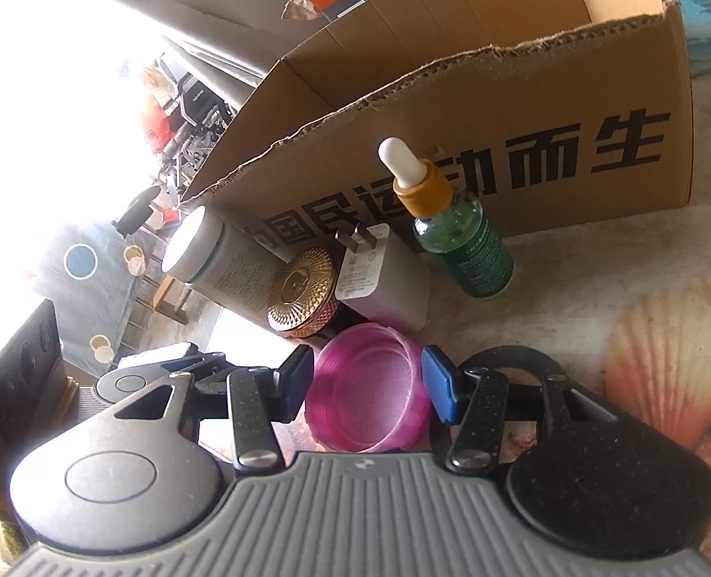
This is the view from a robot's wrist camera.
How much distance lies between the dropper bottle near (461, 225) and the spot at pixel (80, 108), point to point? A rough figure will do. -> I get 262 cm.
how far the spot at pixel (528, 62) from the pink lid near (367, 389)
A rough figure will do. -> Roughly 16 cm in a straight line.
Can you measure the spot at pixel (134, 294) to the spot at pixel (559, 226)? A rough figure will do. -> 246 cm
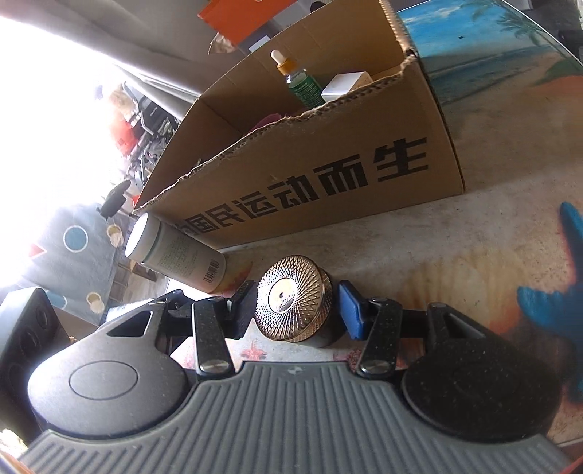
How much distance lies between the spot at pixel (212, 206) and the tabletop near (455, 248), point to point? A rough figure will do. -> I get 20 cm.
how far the cardboard box near (328, 175) from the spot at pixel (86, 229)
A rough figure will do. -> Roughly 246 cm in a straight line.
Can you measure the spot at pixel (440, 203) to the spot at pixel (101, 181)? A rough figure will do. -> 258 cm
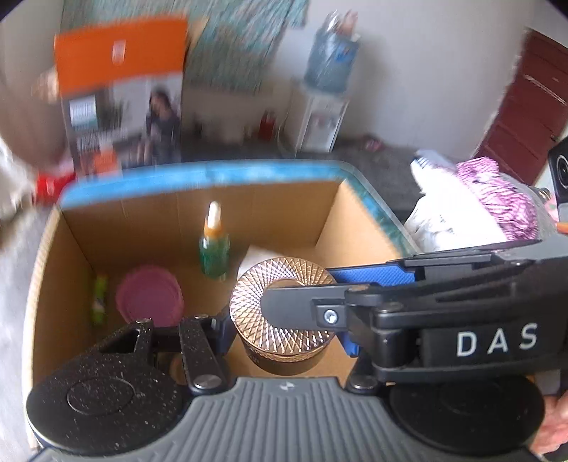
How much distance lies between the spot at pixel (383, 424) and the fine diamond lattice near (247, 307), point to point? A rough figure will do. -> I get 9 cm.
how far the spot at pixel (211, 422) from the open cardboard box near (355, 227)
A rough figure will do. -> Roughly 27 cm in a straight line.
Can you measure the spot at pixel (272, 393) to the spot at pixel (331, 73)? A rough figure will do. -> 158 cm
